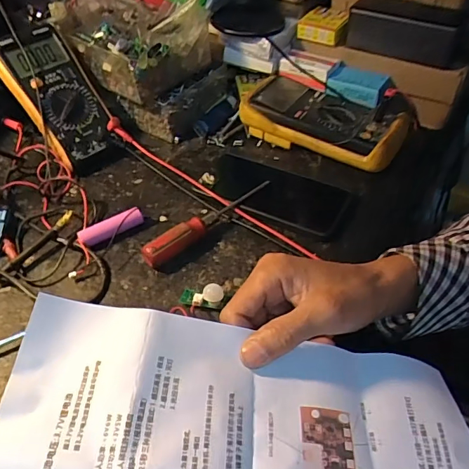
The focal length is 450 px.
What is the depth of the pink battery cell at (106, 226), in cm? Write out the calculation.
Edges: (78, 241), (142, 213)
Physical size parallel to the image plane ≈ 7.0 cm
Size in pixels = sqrt((142 - 78)^2 + (241 - 213)^2) = 70 px
Depth = focal length * physical size / size in pixels = 450 * 7.0 / 70 = 45.0 cm
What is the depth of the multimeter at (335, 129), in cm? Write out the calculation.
Edges: (241, 99), (401, 146)
Physical size parallel to the image plane ≈ 20.2 cm
Size in pixels = sqrt((401 - 241)^2 + (146 - 99)^2) = 167 px
Depth = focal length * physical size / size in pixels = 450 * 20.2 / 167 = 54.4 cm
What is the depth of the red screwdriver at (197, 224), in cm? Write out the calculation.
Edges: (145, 261), (269, 181)
Physical size parallel to the image plane ≈ 14.8 cm
Size in pixels = sqrt((269 - 145)^2 + (261 - 181)^2) = 148 px
Depth = focal length * physical size / size in pixels = 450 * 14.8 / 148 = 45.0 cm
